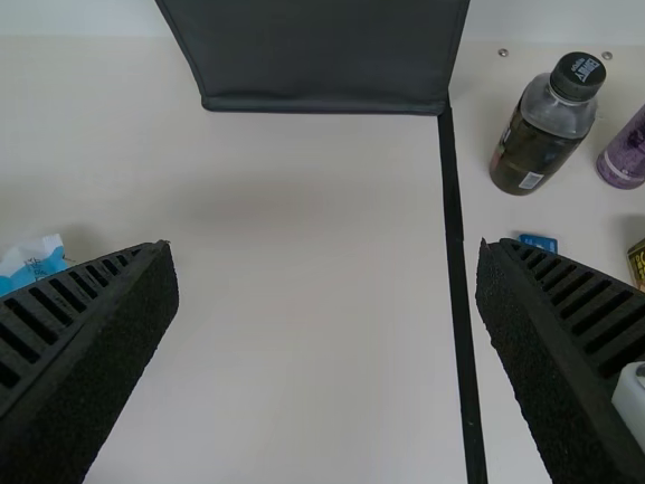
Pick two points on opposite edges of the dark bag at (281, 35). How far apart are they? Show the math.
Real size ~ 28.9 cm
Opposite edges: (174, 35), (459, 35)
Size in pixels = 459 - 174 = 285 px
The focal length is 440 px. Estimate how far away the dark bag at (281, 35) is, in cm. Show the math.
Distance = focal length * real size / size in pixels = 440 * 28.9 / 285 = 44.6 cm
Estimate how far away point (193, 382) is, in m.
0.41
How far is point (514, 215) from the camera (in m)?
0.49
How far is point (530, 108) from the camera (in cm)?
39.4
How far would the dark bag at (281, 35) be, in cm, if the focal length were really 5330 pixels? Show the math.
Distance = focal length * real size / size in pixels = 5330 * 28.9 / 285 = 540.5 cm
